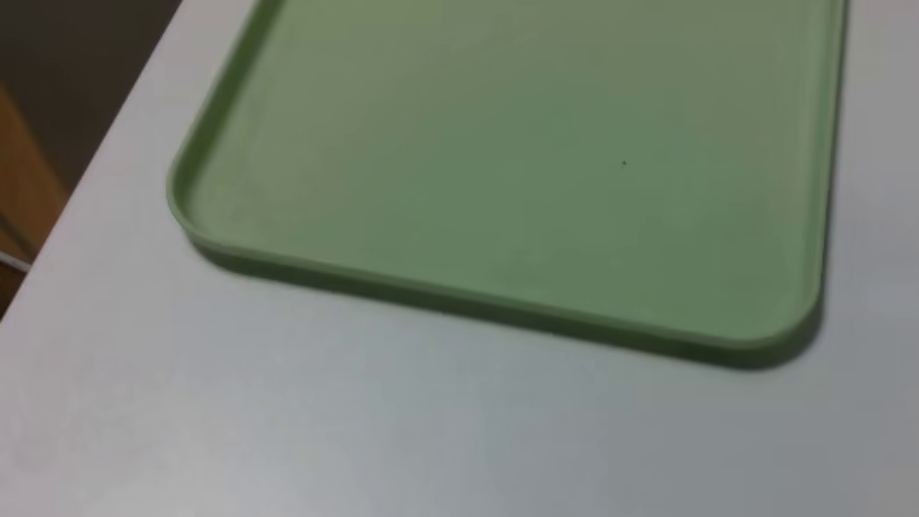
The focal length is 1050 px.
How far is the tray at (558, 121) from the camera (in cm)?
45.6
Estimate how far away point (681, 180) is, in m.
0.45
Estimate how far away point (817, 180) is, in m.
0.45
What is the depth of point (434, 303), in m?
0.41
